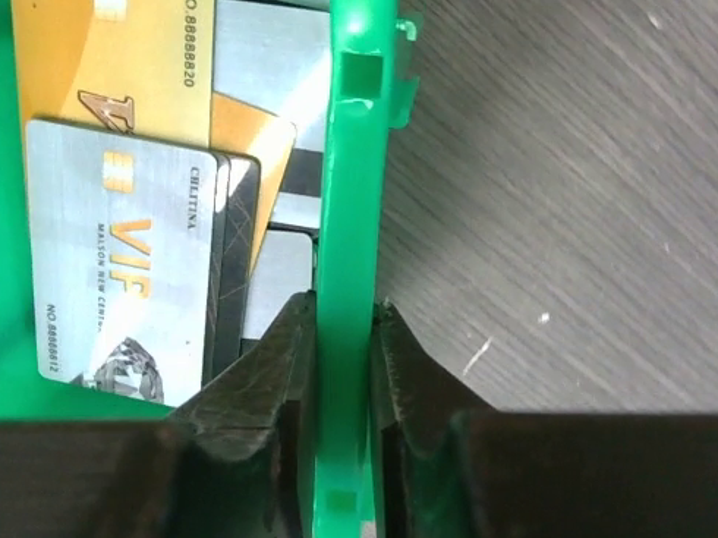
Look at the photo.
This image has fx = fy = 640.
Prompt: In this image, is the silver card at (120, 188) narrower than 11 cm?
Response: Yes

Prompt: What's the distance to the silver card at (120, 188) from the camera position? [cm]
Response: 17 cm

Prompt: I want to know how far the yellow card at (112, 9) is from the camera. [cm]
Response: 16 cm

